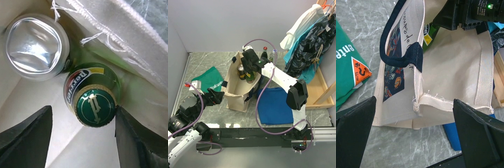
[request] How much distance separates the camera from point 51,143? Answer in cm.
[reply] About 32.2 cm.
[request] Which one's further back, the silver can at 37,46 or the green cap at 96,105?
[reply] The silver can.
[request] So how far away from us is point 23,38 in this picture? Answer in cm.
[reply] About 17.0 cm.
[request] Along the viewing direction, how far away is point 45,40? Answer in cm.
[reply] About 16.8 cm.
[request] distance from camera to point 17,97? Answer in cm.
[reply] About 31.7 cm.
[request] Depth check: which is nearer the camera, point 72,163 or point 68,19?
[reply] Point 68,19.
